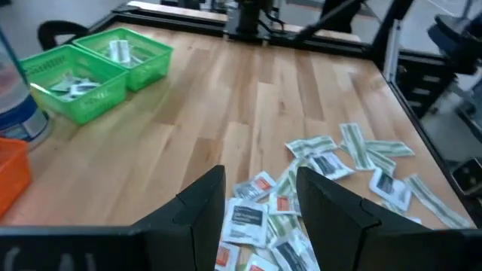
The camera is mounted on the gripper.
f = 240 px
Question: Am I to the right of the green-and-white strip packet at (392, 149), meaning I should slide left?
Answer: Nope

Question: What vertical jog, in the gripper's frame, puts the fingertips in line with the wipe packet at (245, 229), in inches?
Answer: 5.6 in down

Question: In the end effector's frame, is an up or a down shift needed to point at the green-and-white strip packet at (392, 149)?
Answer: Down

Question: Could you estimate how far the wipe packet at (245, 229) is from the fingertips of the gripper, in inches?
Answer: About 7.8 in

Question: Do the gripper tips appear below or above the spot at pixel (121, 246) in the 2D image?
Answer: Above

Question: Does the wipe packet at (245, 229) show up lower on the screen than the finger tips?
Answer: Yep

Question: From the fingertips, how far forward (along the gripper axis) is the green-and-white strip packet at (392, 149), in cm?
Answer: About 29.1 cm

